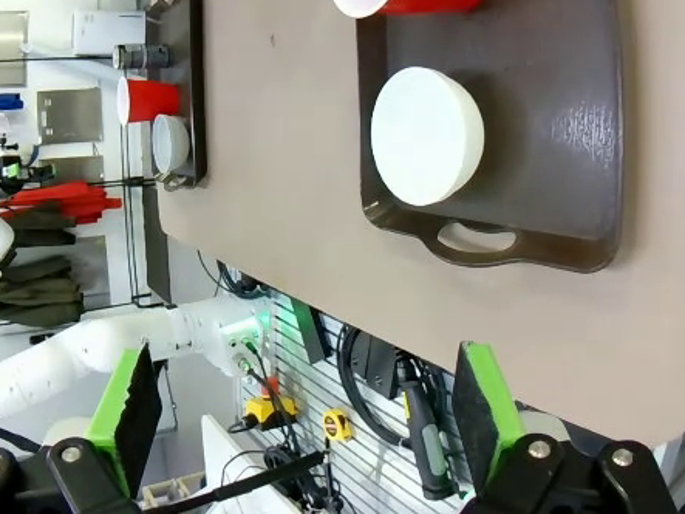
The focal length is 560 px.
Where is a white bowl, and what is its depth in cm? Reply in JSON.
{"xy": [429, 129], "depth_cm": 43.2}
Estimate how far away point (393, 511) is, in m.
0.838
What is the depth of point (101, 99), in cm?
456.2
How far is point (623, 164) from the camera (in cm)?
33.4
